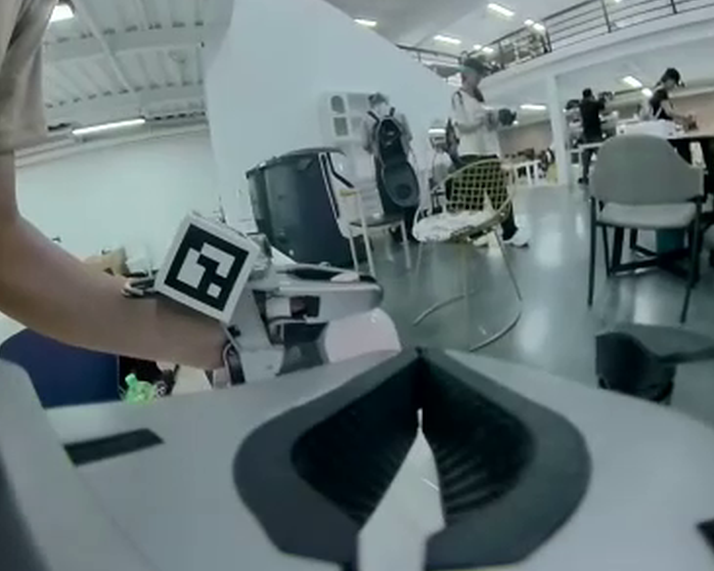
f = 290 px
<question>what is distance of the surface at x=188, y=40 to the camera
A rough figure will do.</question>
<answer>~220 cm.</answer>
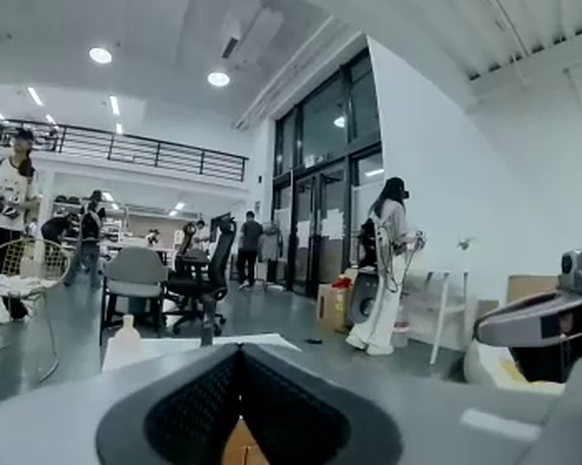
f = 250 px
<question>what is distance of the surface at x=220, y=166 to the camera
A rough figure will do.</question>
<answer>~638 cm.</answer>
